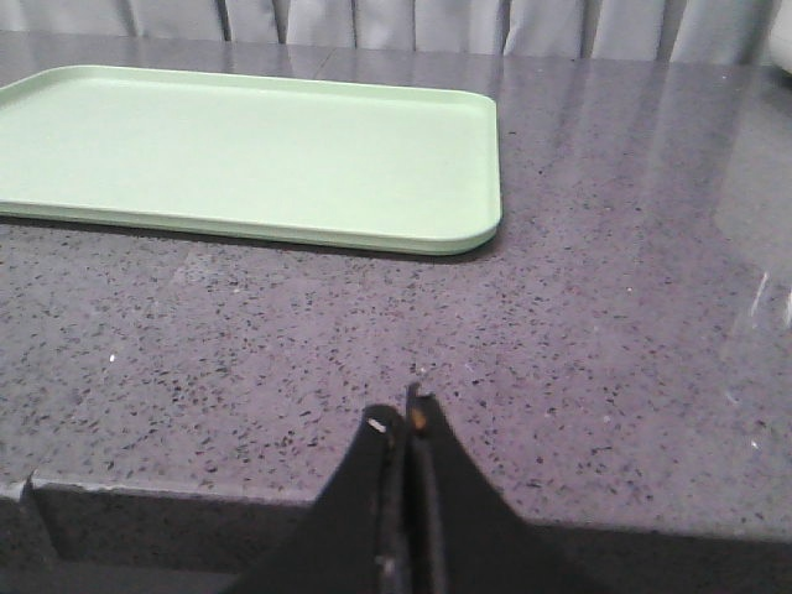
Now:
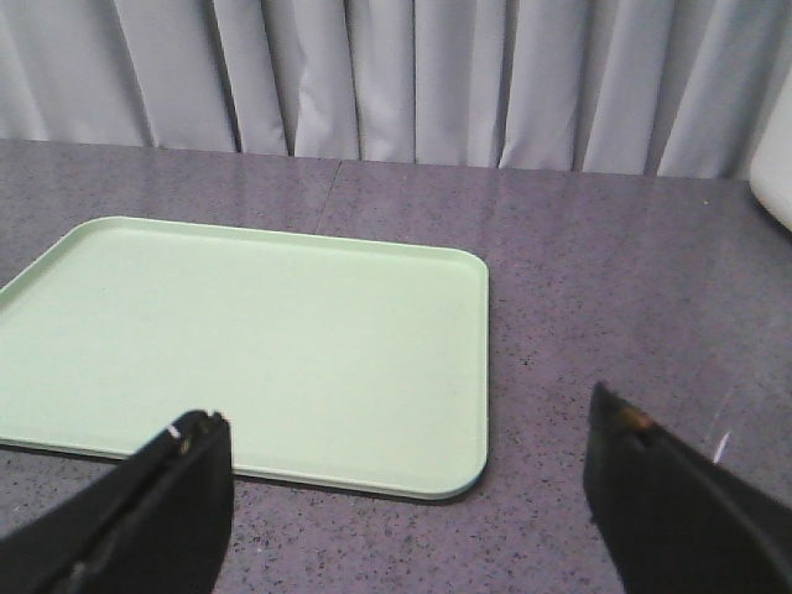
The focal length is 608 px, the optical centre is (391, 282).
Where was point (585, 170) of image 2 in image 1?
[595, 56]
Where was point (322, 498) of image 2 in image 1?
[311, 256]
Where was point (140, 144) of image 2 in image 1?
[123, 34]
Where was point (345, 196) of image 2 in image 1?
[340, 68]
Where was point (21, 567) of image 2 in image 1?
on the gripper
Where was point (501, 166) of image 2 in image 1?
[506, 53]
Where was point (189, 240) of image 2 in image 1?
[170, 87]
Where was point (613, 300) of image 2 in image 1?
[633, 133]
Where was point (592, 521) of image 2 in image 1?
[624, 276]
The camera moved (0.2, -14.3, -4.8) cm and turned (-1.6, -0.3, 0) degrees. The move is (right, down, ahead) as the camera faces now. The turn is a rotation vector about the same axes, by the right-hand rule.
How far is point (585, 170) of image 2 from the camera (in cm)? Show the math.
In image 1: (595, 56)
Lens distortion: small
With the camera's turn undone = (595, 56) rotated by (1.6, 0.3, 0) degrees = (601, 36)
Parallax in y = 36 - 170 = -134 px
Pixels from centre = 36 - 282 = -246 px
Depth = (focal length · move down - pixels from centre · move ahead) / parallax = (608 · (-14.3) - (-246) · (-4.8)) / (-134) = (-8694.4 - 1180.8) / (-134) = -9875.2 / (-134) = 73.7 cm
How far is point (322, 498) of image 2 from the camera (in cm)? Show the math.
In image 1: (311, 256)
Lens distortion: small
With the camera's turn undone = (311, 256) rotated by (1.6, 0.3, 0) degrees = (314, 239)
Parallax in y = 239 - 498 = -259 px
Pixels from centre = 239 - 282 = -43 px
Depth = (focal length · move down - pixels from centre · move ahead) / parallax = (608 · (-14.3) - (-43) · (-4.8)) / (-259) = (-8694.4 - 206.4) / (-259) = -8900.8 / (-259) = 34.4 cm
